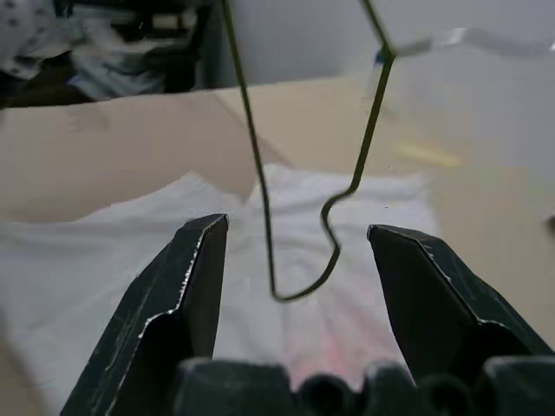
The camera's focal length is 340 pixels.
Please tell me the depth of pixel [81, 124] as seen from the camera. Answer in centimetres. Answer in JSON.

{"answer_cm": 56.2}

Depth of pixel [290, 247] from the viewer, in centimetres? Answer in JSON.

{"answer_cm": 38.0}

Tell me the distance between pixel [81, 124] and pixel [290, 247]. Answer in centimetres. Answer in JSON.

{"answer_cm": 42.2}

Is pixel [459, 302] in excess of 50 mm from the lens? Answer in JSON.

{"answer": true}

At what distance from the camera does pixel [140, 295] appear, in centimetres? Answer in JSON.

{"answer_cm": 6.3}

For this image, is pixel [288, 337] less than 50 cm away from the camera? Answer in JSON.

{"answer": true}

